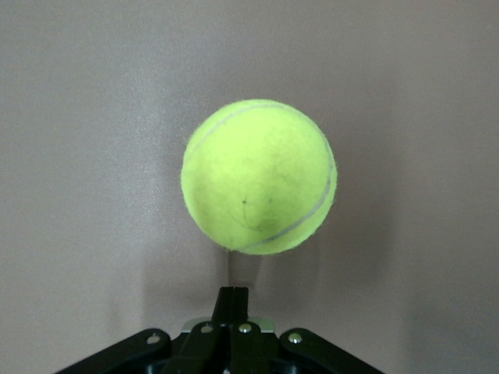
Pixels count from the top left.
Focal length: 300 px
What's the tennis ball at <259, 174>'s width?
6.2 centimetres
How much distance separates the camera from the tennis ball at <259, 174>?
10.8 centimetres
